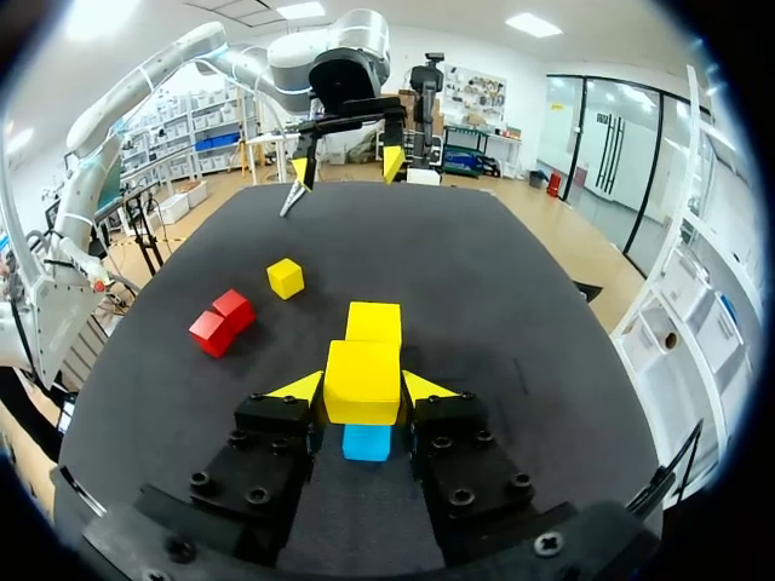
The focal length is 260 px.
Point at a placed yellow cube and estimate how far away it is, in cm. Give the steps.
Pixel: (373, 322)
Endpoints: (348, 319), (401, 325)
Apparent size = sqrt((401 - 348)^2 + (325 - 319)^2) = 53 px
True size ≈ 3.0 cm
Distance = focal length * true size / apparent size = 260 * 3.0 / 53 = 14.7 cm
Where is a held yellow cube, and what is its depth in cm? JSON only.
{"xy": [361, 381], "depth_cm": 9.5}
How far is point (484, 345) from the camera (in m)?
0.236
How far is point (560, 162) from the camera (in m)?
3.243
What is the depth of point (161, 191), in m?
3.121
